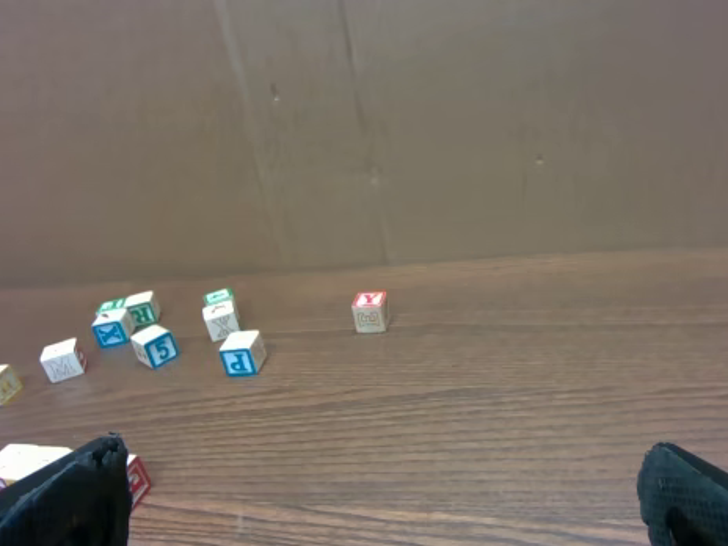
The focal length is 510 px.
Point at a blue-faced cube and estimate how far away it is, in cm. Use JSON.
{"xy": [156, 345], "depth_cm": 50.6}
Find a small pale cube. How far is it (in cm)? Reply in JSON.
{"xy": [65, 361], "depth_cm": 51.0}
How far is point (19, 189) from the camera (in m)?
0.755
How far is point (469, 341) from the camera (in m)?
0.470
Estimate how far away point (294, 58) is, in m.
0.563
